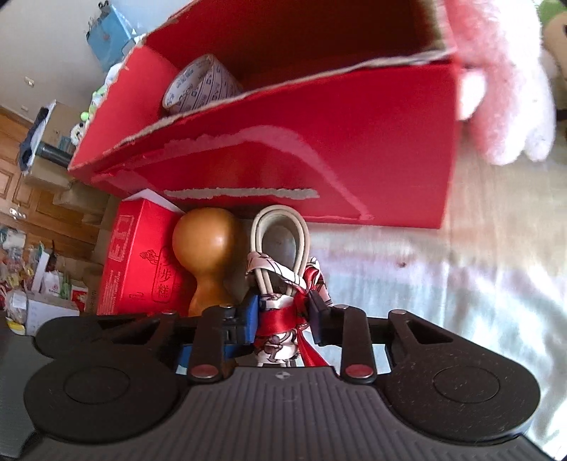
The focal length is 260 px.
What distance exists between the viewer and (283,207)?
144 mm

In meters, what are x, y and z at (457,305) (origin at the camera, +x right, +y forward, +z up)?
(0.106, 0.132, -0.046)

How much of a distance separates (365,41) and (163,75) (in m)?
0.243

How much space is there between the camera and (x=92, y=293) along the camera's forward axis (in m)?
1.585

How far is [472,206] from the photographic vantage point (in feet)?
0.468

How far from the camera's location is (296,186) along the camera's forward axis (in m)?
0.133

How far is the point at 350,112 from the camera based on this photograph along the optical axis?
0.232 ft

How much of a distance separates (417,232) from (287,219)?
0.281 feet

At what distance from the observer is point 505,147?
10.7 centimetres

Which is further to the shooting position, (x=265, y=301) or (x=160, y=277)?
(x=160, y=277)

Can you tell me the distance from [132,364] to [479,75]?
0.610 ft

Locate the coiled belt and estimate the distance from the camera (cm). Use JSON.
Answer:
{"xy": [279, 244], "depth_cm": 17.7}

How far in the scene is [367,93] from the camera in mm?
61

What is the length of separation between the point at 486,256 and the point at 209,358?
16.3 centimetres

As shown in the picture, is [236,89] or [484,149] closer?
[484,149]

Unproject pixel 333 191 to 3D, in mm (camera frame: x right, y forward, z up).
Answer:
(25, 130, 19)

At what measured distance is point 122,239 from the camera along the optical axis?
180 millimetres

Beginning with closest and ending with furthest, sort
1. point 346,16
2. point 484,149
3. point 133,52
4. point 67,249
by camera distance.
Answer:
1. point 484,149
2. point 346,16
3. point 133,52
4. point 67,249
